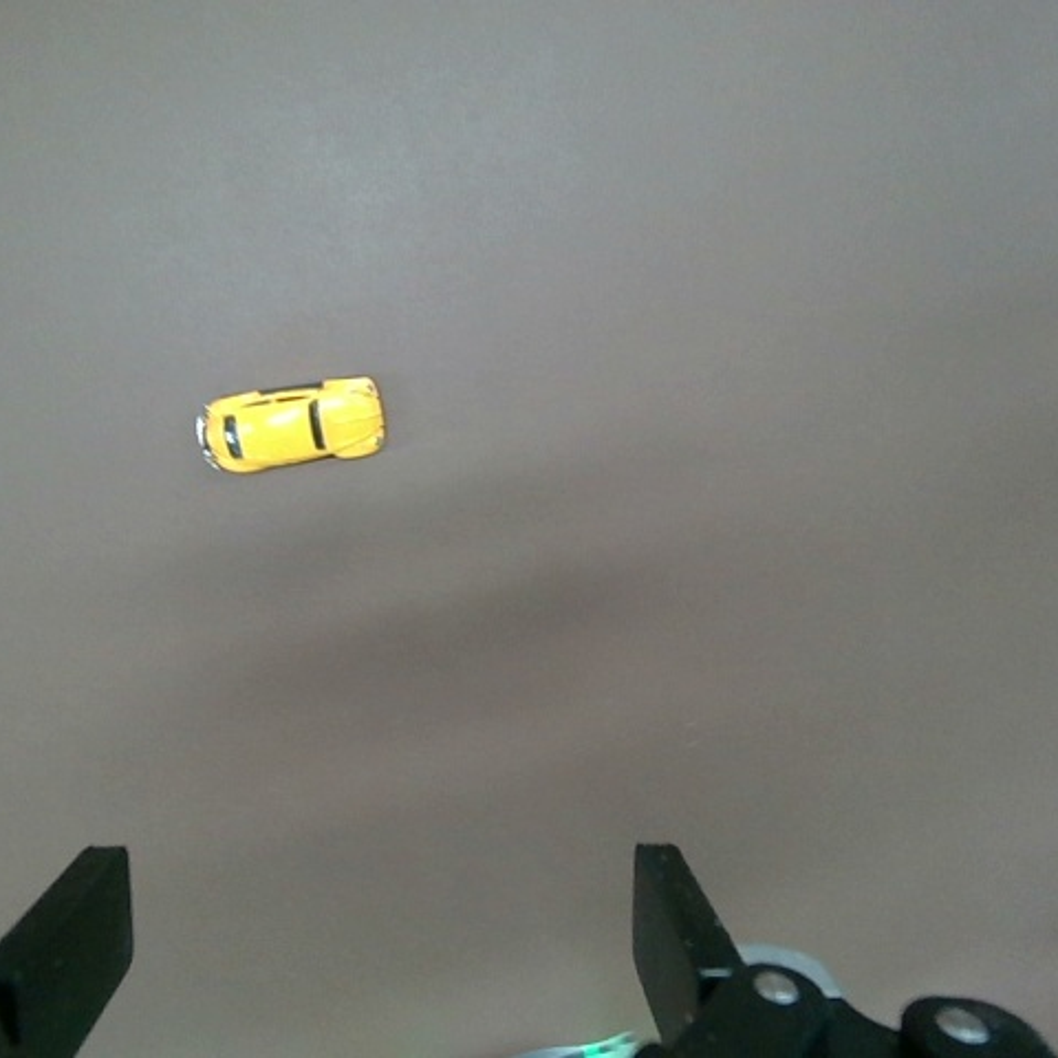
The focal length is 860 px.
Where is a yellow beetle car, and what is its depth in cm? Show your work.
Location: (252, 430)
Edges: (199, 438), (383, 413)
Span in the image = √((383 − 199)² + (438 − 413)²) = 186 px
True span ≈ 11.2 cm
Depth = focal length × true span ÷ span in the image = 860 × 11.2 ÷ 186 = 51.8 cm
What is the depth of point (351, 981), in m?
0.63
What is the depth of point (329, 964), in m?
0.62
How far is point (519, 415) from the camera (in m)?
0.54
